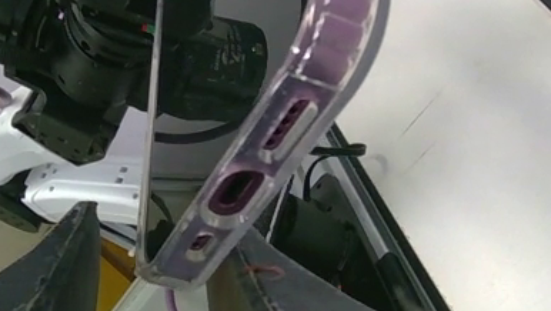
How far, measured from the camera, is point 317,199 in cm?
59.8

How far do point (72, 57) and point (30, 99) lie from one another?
0.226 feet

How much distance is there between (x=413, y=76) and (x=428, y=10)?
8.1 cm

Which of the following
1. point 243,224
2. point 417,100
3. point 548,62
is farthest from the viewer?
point 417,100

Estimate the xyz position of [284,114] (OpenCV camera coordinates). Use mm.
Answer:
(1, -6, 85)

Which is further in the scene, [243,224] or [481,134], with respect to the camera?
[481,134]

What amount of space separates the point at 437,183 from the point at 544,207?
0.10 m

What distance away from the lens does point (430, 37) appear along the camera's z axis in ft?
1.96

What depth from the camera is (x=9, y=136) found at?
44.0 centimetres

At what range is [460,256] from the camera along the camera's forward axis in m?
0.42

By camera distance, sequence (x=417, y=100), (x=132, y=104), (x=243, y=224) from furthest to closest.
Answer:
(x=417, y=100) → (x=132, y=104) → (x=243, y=224)

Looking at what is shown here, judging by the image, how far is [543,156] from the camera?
1.349 ft

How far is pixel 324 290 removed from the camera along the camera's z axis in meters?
0.09

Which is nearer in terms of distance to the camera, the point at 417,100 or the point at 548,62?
the point at 548,62

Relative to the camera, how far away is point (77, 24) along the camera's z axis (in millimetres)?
293

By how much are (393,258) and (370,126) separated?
0.17 metres

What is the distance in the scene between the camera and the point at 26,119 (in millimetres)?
361

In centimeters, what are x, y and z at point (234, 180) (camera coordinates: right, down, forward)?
(-0.6, 0.4, 9.3)

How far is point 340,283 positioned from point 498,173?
0.14m

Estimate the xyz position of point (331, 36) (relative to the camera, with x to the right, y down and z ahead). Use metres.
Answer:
(0.007, -0.015, 0.079)

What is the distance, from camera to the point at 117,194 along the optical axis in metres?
0.48

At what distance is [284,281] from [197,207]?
1.7cm

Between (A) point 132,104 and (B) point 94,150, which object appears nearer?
(A) point 132,104
